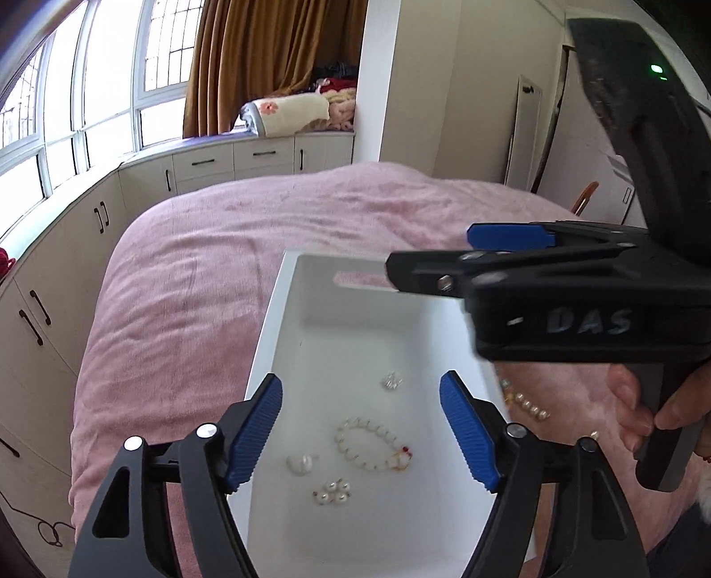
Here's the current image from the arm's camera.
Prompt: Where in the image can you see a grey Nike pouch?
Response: No grey Nike pouch visible

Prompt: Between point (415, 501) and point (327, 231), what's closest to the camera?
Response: point (415, 501)

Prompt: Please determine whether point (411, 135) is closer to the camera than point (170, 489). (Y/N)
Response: N

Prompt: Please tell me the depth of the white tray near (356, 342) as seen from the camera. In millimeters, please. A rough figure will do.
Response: 325

